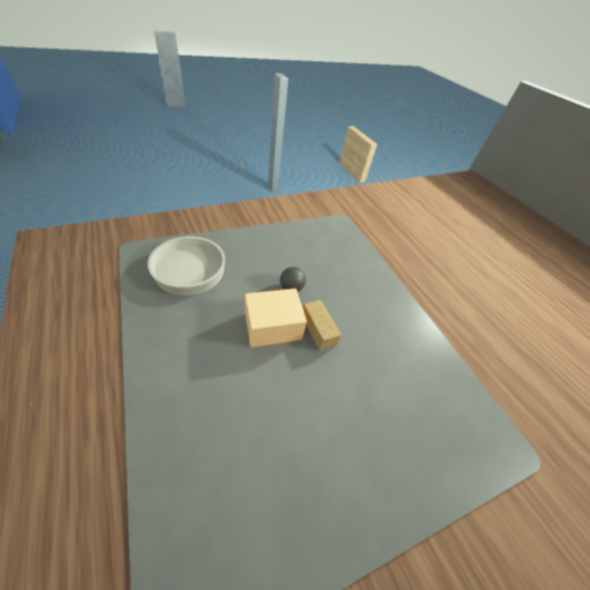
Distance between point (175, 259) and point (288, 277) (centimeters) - 18 cm
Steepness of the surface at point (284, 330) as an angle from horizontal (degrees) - 89 degrees
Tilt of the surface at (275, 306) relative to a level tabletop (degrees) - 0 degrees
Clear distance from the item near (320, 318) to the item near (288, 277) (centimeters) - 3 cm
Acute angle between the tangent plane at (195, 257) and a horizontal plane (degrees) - 0 degrees
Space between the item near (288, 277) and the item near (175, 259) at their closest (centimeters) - 9 cm
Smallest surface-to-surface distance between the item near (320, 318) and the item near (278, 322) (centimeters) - 1 cm
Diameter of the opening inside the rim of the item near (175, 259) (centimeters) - 10 cm
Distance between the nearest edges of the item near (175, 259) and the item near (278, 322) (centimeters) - 6 cm
